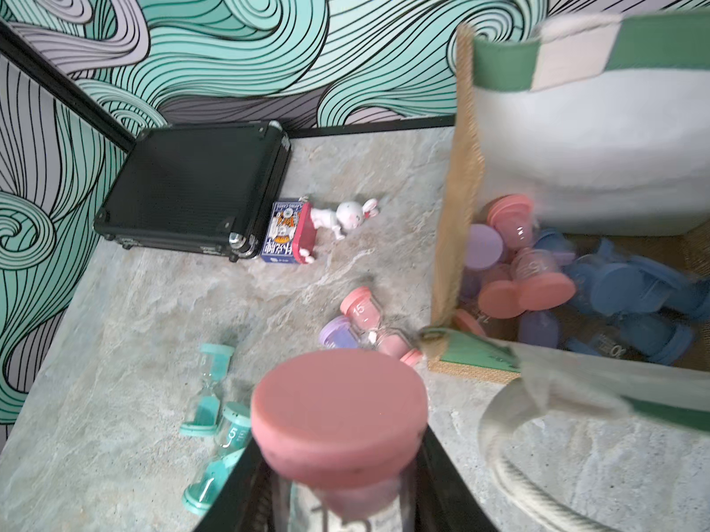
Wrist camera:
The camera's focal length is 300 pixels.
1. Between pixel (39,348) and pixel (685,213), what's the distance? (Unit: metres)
0.929 metres
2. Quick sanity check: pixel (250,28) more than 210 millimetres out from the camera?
yes
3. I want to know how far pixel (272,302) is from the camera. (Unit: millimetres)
416 millimetres
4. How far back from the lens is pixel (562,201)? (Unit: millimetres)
293 millimetres
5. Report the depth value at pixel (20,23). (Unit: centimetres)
46.0 centimetres
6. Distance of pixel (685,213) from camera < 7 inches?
no
